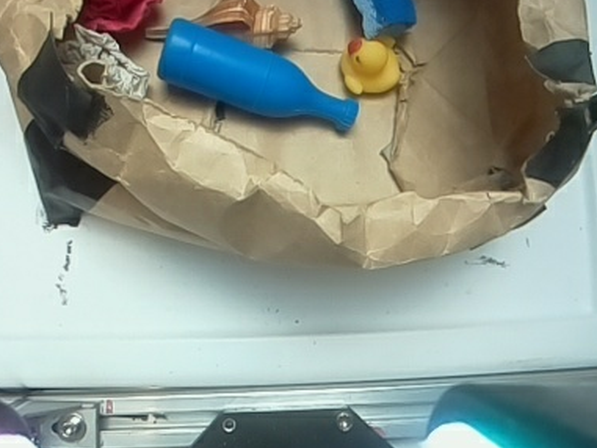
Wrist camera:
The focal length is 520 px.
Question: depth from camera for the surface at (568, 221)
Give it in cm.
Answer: 31.7

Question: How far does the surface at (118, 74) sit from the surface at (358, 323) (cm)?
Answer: 18.8

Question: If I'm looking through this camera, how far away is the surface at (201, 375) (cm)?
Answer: 27.2

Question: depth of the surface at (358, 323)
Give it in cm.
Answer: 28.9

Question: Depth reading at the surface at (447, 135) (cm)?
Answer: 31.6

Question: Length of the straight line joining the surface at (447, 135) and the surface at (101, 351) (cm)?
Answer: 23.2

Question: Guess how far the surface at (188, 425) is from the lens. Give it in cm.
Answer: 27.4

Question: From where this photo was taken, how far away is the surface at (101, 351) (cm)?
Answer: 26.6

